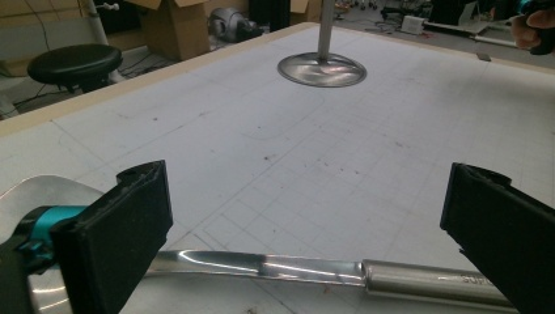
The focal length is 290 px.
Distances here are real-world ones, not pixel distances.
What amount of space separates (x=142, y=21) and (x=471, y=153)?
8.250 feet

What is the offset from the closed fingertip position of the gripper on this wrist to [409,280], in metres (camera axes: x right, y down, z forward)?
(0.070, 0.068, 0.058)

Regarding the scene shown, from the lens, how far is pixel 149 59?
2.22m

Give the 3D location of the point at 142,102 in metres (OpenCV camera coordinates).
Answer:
(-0.178, -0.071, 0.371)

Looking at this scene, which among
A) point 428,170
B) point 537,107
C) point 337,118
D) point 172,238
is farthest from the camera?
point 537,107

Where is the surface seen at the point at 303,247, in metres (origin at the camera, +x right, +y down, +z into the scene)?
(0.018, 0.066, 0.205)

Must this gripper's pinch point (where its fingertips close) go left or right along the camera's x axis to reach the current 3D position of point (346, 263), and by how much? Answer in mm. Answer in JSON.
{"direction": "right", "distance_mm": 36}

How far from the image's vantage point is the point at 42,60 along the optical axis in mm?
1000

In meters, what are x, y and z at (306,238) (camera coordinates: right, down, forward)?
(0.022, 0.061, 0.211)

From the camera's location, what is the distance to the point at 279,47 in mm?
570

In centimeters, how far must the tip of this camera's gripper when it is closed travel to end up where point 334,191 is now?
14.6

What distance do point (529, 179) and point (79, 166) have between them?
1.411ft

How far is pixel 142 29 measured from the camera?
237.1 centimetres

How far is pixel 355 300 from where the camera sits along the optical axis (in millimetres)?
176

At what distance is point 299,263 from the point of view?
18.7 centimetres

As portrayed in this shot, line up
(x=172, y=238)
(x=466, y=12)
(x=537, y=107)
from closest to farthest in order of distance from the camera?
(x=172, y=238), (x=537, y=107), (x=466, y=12)

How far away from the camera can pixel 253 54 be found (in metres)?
0.53

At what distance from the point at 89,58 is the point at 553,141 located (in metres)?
1.28

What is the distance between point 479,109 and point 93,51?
4.109ft

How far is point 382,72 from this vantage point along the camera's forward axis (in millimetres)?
478

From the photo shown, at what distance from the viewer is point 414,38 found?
9.592ft

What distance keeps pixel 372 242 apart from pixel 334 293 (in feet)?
0.17

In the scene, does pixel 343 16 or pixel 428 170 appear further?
pixel 343 16

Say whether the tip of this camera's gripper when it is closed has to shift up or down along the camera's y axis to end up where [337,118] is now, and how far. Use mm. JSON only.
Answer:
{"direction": "up", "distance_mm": 55}

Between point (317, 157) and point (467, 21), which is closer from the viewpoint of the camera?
point (317, 157)

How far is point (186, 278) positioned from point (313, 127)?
0.700ft

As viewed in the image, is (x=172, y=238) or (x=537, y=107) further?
(x=537, y=107)
